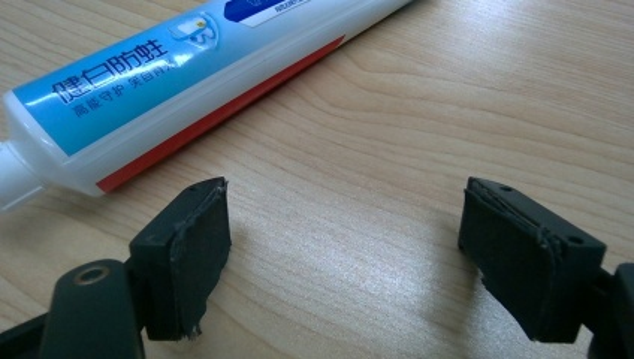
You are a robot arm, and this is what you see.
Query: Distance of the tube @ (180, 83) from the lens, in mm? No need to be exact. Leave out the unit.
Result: 102
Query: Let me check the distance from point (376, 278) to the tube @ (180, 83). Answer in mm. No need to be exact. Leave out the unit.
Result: 87
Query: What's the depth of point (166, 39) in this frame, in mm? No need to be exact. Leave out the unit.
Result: 103
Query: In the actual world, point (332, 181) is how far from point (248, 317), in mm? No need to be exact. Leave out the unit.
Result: 52
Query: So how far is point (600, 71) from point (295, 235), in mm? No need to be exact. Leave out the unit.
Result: 151
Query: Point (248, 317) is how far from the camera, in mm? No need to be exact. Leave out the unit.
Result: 96
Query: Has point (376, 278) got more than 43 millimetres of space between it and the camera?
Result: yes
